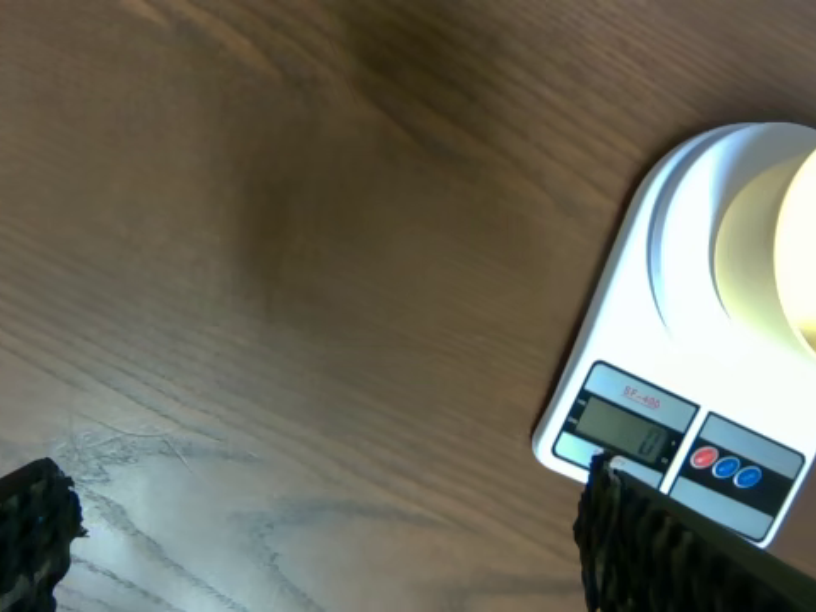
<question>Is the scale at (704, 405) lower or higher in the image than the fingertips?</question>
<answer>higher</answer>
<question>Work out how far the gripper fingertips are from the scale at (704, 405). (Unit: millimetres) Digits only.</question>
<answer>281</answer>
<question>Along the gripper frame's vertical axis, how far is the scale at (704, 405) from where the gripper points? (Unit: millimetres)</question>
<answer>down by 103</answer>
